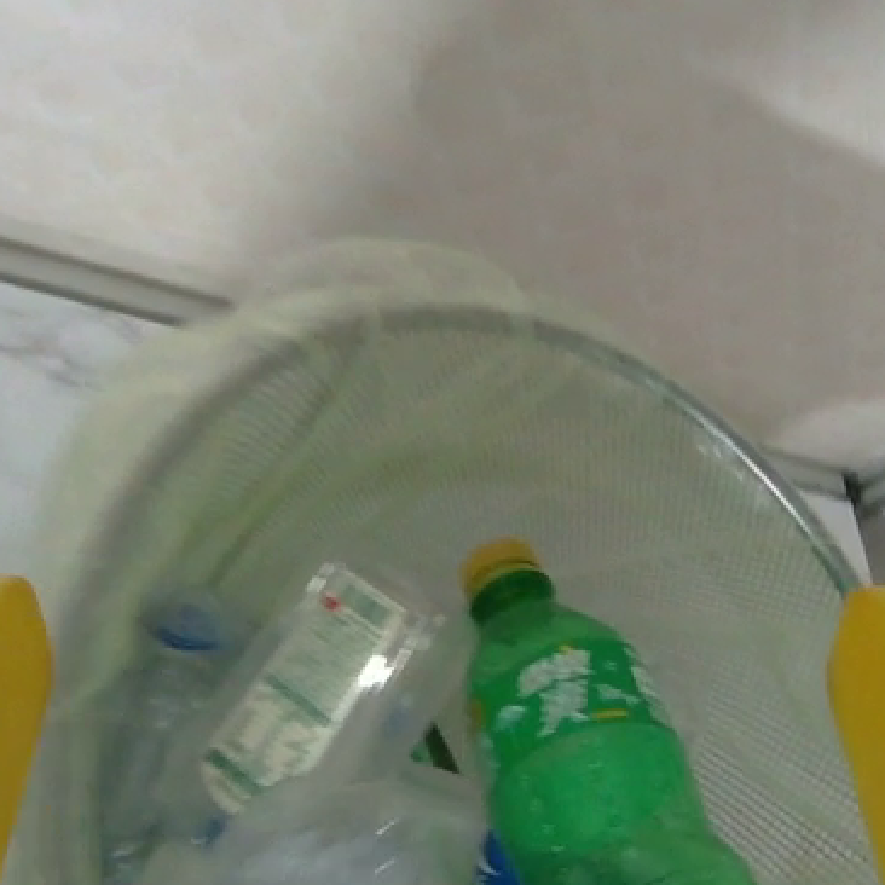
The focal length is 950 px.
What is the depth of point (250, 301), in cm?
28.6
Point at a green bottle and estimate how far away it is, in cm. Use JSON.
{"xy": [603, 825], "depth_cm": 24.6}
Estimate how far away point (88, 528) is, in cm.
21.4
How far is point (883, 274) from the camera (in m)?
0.604
